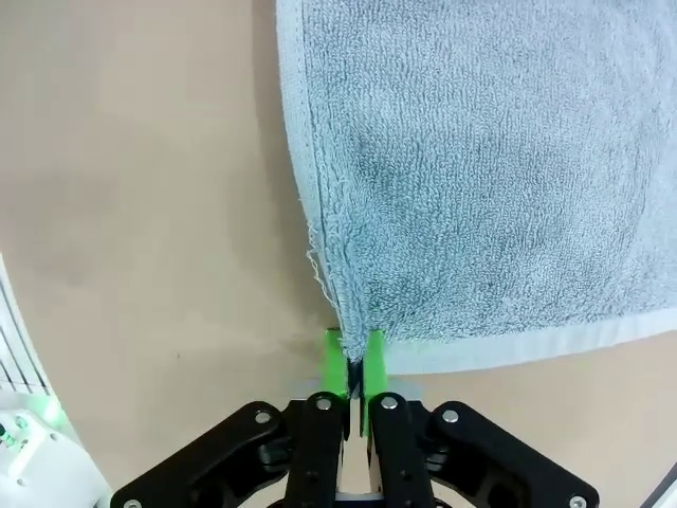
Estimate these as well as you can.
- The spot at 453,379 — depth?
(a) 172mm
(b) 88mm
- (a)
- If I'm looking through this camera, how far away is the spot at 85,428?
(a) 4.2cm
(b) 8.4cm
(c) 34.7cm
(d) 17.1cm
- (d)
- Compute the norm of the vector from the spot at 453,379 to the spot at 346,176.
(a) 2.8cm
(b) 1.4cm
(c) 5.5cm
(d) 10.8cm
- (d)
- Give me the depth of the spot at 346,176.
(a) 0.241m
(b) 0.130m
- (b)
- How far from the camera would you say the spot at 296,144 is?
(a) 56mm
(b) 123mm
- (b)
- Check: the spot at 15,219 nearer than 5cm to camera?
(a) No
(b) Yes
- (a)
